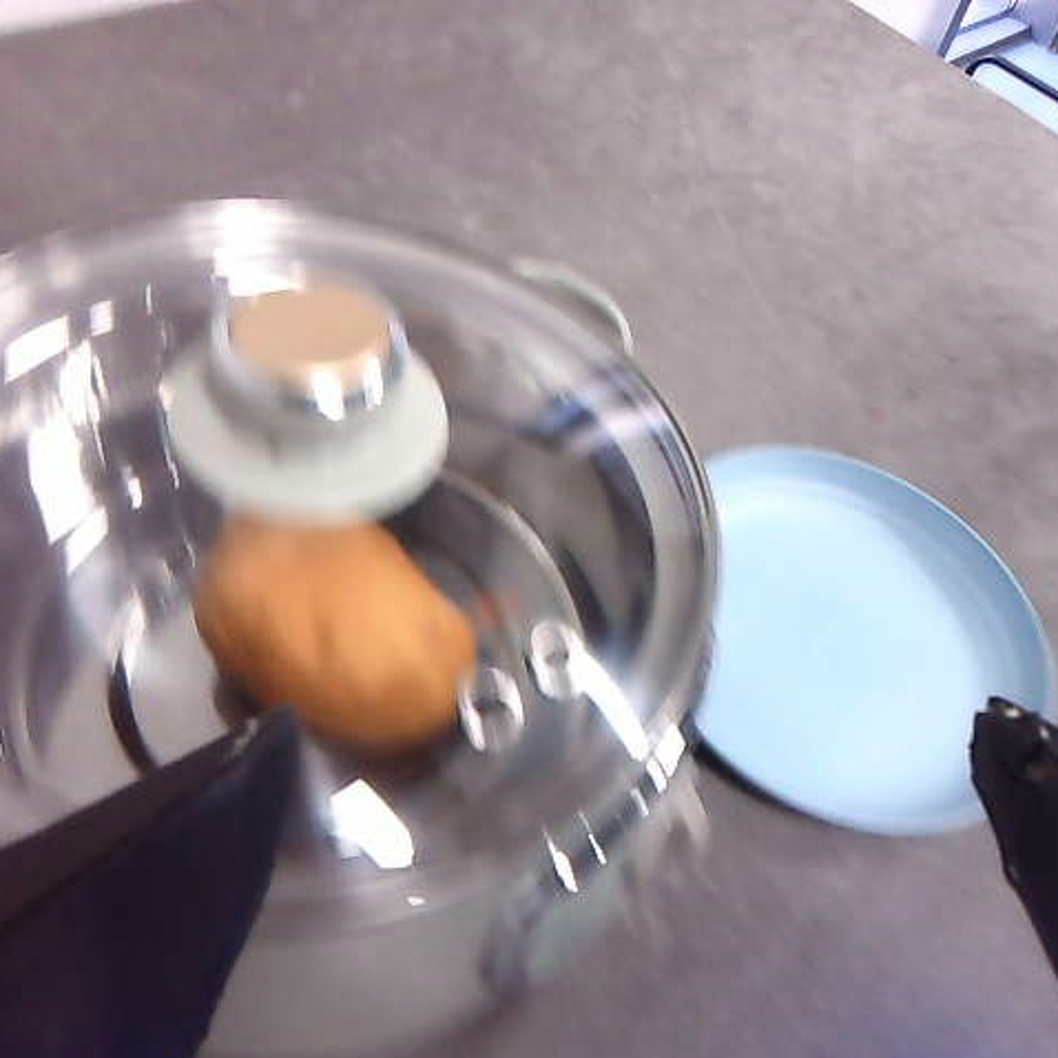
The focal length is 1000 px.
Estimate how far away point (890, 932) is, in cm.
39.7
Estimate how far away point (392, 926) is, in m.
0.245
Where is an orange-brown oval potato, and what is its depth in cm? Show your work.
Pixel: (322, 618)
Edge pixels: (208, 563), (458, 680)
Size in pixels = sqrt((458 - 208)^2 + (680 - 563)^2) = 276 px
Actual size: about 8.6 cm
Depth = focal length * actual size / size in pixels = 1000 * 8.6 / 276 = 31.2 cm
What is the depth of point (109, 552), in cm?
32.4
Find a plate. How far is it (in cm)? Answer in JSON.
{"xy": [873, 620], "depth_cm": 48.9}
